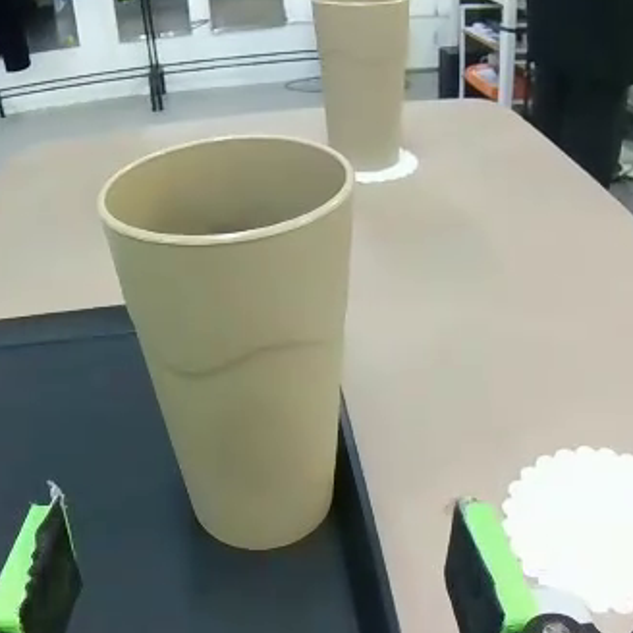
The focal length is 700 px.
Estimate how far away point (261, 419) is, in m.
0.242
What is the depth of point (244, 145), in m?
0.256
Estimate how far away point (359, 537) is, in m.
0.283
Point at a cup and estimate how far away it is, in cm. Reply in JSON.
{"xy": [226, 305], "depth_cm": 20.7}
